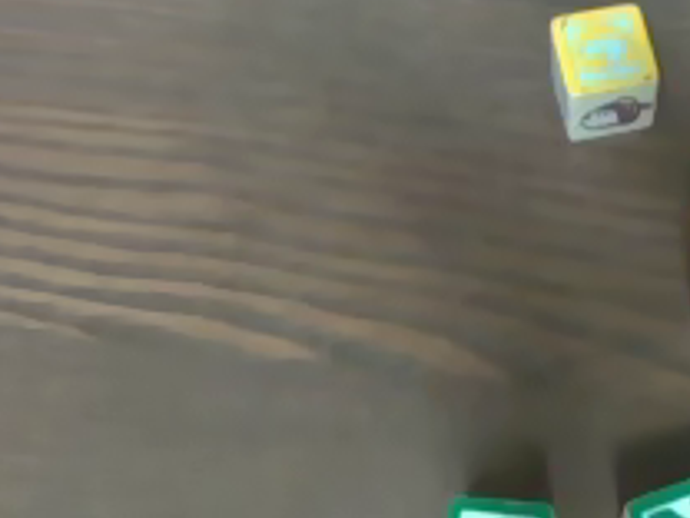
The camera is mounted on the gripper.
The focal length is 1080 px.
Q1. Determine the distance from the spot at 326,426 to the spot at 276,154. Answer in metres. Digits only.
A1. 0.099

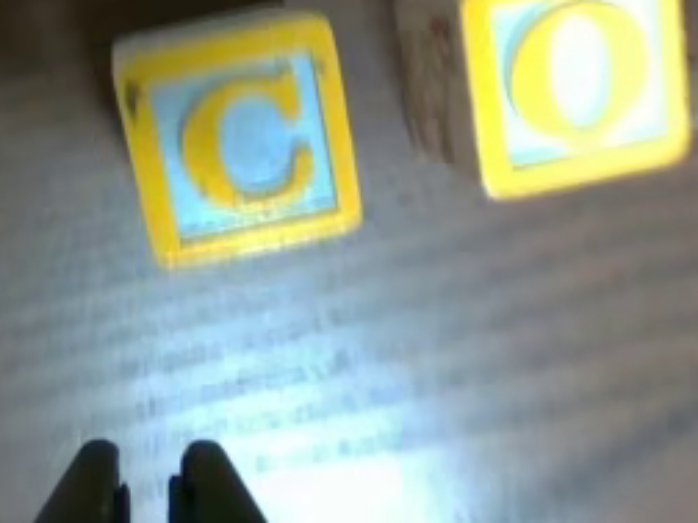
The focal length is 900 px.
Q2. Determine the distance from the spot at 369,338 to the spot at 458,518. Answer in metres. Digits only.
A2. 0.042

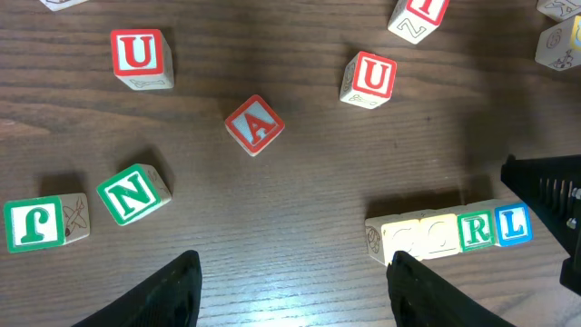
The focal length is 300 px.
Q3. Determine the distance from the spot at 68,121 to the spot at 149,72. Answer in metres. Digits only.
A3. 0.075

